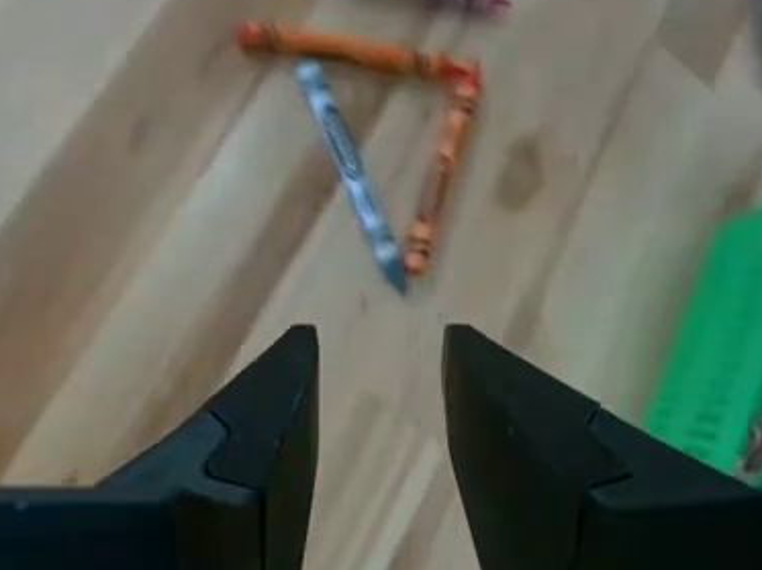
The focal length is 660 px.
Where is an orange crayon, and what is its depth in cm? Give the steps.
Position in the image: (293, 41)
Edges: (237, 32), (469, 70)
Span in pixels = sqrt((469 - 237)^2 + (70 - 32)^2) = 235 px
Physical span: about 9.5 cm
Depth = focal length * physical span / span in pixels = 660 * 9.5 / 235 = 26.7 cm
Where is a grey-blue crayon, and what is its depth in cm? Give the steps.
Position in the image: (311, 76)
Edges: (305, 62), (402, 292)
Span in pixels = sqrt((402 - 305)^2 + (292 - 62)^2) = 250 px
Physical span: about 9.3 cm
Depth = focal length * physical span / span in pixels = 660 * 9.3 / 250 = 24.6 cm
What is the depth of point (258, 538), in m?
0.051
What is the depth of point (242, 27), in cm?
24.4
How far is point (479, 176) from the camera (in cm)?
26.9
